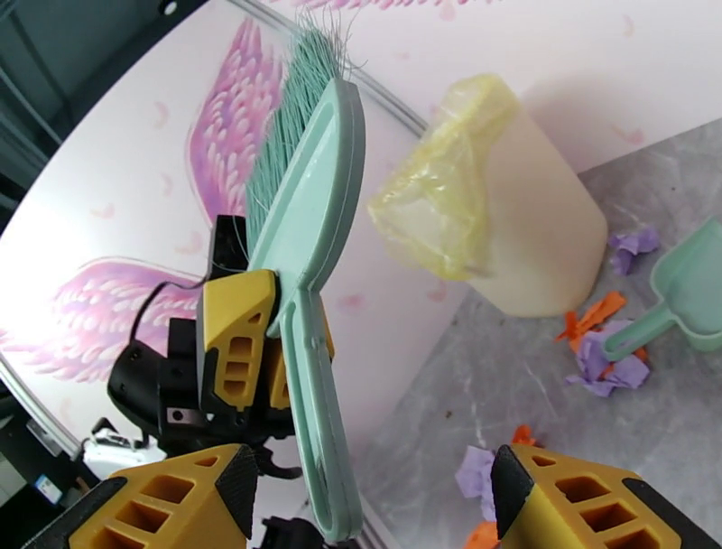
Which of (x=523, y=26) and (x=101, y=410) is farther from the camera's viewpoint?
(x=101, y=410)

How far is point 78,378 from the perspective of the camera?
561 mm

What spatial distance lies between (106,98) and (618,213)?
3.350 ft

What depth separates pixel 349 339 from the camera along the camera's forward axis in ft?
2.486

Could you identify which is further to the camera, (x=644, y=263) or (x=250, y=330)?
(x=644, y=263)

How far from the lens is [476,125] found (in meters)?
0.368

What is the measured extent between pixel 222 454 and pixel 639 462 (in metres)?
0.323

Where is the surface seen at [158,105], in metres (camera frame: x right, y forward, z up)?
(-0.462, 0.662, 0.368)

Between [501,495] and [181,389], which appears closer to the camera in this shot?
[501,495]

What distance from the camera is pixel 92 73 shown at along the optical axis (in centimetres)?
195.4

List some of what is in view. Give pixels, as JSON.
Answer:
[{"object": "mint-green plastic dustpan", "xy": [696, 299]}]

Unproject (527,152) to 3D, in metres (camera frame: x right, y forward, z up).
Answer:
(0.181, 0.397, 0.142)

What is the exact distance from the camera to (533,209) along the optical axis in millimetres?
392

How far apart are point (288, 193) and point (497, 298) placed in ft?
1.391

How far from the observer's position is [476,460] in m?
0.408

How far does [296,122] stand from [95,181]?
28.09 inches

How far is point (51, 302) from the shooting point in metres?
0.549

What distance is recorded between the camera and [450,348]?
0.661 m
